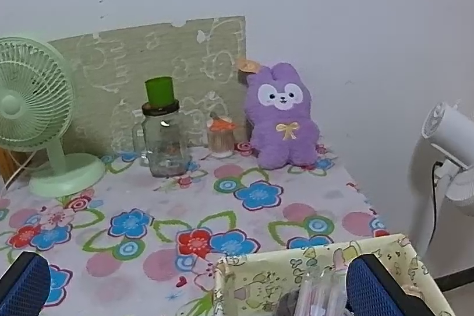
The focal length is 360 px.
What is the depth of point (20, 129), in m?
0.568
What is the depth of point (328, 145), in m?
0.820
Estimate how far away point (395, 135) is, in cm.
80.9
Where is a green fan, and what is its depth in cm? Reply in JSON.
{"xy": [17, 81], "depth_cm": 52.9}
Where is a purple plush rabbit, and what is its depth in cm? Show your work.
Pixel: (286, 134)
Edges: (251, 122), (310, 111)
Apparent size = √((310 - 251)² + (122 - 111)²) = 60 px
True size ≈ 11.9 cm
Depth = focal length · true size / apparent size = 360 · 11.9 / 60 = 71.4 cm
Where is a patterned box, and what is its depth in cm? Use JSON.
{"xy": [250, 287], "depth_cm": 33.1}
